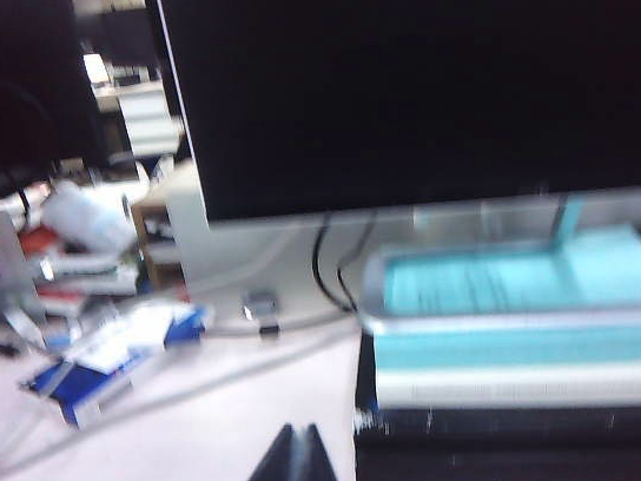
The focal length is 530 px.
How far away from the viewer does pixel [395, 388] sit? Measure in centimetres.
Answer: 41.6
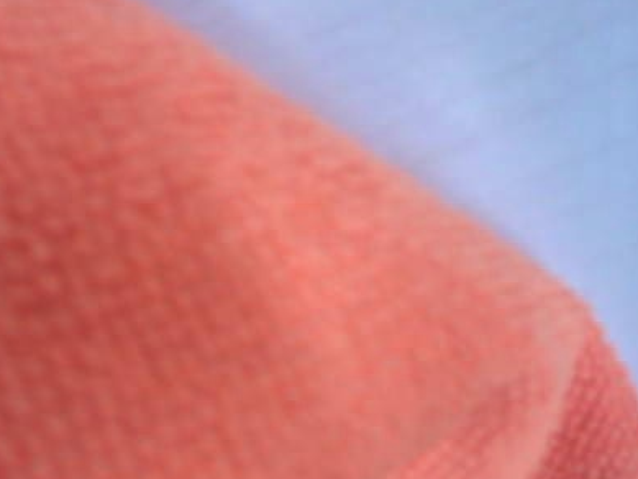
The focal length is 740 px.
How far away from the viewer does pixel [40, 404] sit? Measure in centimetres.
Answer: 7.3
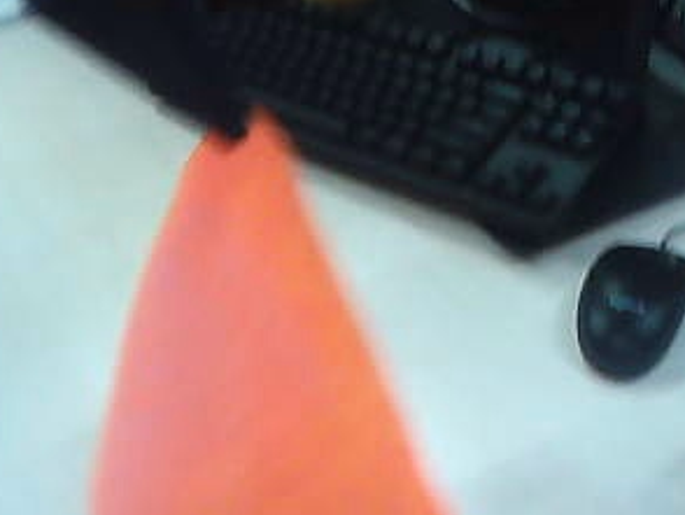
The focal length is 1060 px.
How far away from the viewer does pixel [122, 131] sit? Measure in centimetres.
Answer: 83.4
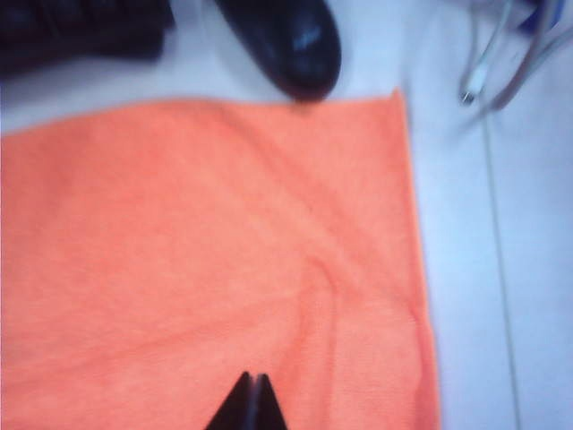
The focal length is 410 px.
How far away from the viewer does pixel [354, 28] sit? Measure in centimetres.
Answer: 29.3
